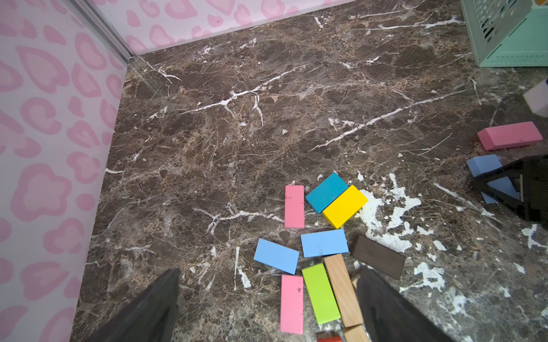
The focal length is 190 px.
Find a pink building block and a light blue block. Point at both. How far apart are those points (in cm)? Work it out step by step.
Pink building block: at (294, 221), depth ≈ 28.2 cm
Light blue block: at (326, 242), depth ≈ 26.4 cm
Gap across the image ≈ 4.8 cm
Depth gap = 28.2 - 26.4 = 1.8 cm
Straight-line distance = √(gap across the image² + depth gap²) = √(4.8² + 1.8²) = 5.1 cm
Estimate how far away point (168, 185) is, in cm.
35.3
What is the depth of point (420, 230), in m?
0.265
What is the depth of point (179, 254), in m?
0.307
